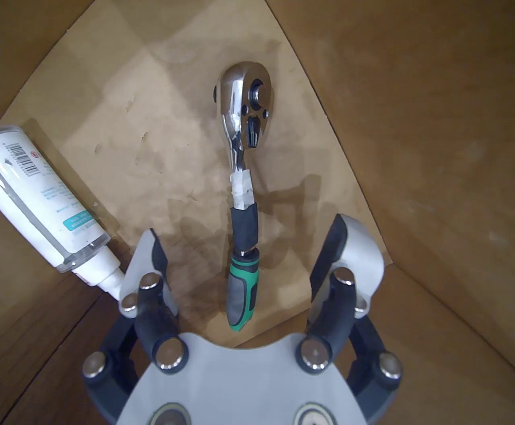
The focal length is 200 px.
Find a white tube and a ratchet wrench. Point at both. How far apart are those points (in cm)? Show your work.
White tube: pixel (48, 201), depth: about 11.5 cm
Ratchet wrench: pixel (243, 201), depth: about 12.6 cm
Difference across the image: about 12.1 cm
Depth difference = 12.6 - 11.5 = 1.1 cm
Total distance = sqrt(difference across the image^2 + depth difference^2) = sqrt(12.1^2 + 1.1^2) = 12.1 cm
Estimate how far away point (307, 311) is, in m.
0.199
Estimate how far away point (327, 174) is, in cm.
14.8
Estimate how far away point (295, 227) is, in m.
0.165
